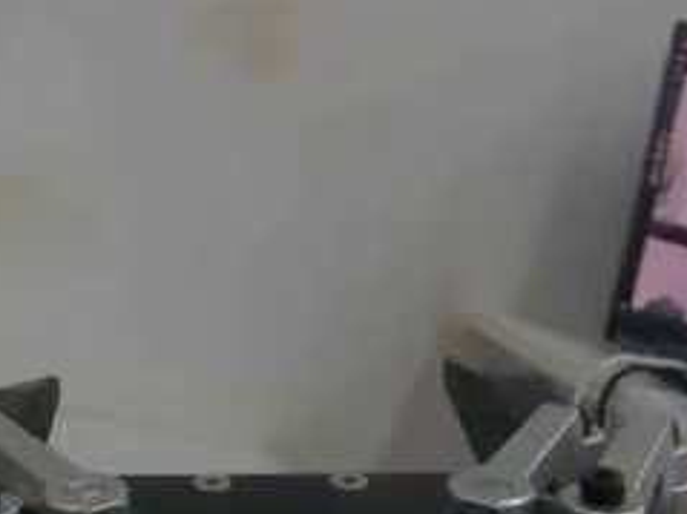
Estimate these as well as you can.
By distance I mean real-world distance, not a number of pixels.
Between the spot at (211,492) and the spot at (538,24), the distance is 27.5 inches.
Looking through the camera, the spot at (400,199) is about 30.9 inches away.
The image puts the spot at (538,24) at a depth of 31.5 inches.
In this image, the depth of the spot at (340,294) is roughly 30.7 inches.
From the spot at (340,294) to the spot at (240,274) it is 3.4 inches.
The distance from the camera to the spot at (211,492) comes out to 6.6 inches.
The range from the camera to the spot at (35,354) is 27.7 inches.
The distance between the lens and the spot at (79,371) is 28.2 inches.
